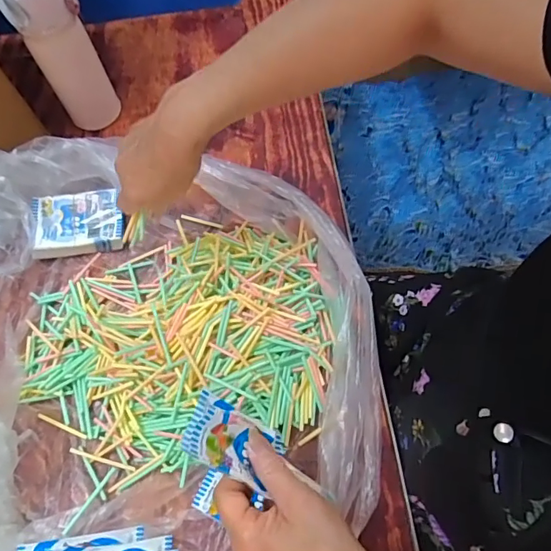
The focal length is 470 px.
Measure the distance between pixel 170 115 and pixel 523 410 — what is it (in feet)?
1.043

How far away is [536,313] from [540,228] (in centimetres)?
59.6

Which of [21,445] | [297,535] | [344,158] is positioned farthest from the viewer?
[344,158]

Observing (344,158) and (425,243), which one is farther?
(344,158)

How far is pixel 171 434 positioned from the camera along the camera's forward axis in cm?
46.0

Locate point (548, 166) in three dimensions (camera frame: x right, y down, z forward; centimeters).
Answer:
(49.9, -19.9, 86.4)

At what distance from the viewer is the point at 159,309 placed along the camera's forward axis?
0.514 metres

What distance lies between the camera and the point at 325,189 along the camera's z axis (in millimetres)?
581

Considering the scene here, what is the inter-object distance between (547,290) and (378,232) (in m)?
0.549

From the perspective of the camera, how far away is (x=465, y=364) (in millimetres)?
371

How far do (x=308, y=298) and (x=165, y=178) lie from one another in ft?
0.636

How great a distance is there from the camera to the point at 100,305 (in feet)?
1.731

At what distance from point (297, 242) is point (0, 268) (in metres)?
0.318

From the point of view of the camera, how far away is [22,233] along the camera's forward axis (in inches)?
20.81

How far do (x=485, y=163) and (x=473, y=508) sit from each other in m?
0.691

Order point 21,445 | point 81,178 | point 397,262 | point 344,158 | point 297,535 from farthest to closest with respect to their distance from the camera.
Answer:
1. point 344,158
2. point 397,262
3. point 81,178
4. point 21,445
5. point 297,535

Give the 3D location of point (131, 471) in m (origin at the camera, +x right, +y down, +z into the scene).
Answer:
(-0.141, 0.191, 0.461)

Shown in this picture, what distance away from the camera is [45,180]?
547 mm

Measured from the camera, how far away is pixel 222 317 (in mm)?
490

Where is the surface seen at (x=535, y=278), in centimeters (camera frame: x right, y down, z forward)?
(17.1, 0.2, 31.2)

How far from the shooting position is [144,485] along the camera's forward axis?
17.71 inches

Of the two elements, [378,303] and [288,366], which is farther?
[378,303]

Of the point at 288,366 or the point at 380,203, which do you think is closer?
the point at 288,366
